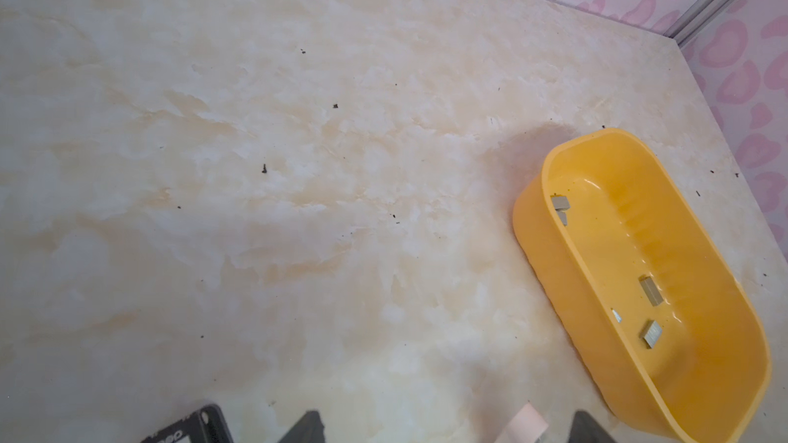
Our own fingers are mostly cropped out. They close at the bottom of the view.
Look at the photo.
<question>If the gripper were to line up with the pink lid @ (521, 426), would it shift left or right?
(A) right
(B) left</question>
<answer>A</answer>
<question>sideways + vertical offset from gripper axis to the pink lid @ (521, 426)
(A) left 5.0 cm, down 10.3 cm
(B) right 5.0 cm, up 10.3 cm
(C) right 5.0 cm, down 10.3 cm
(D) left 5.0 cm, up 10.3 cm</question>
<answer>C</answer>
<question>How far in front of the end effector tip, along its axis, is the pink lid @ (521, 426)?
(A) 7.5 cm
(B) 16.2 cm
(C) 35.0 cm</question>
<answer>A</answer>
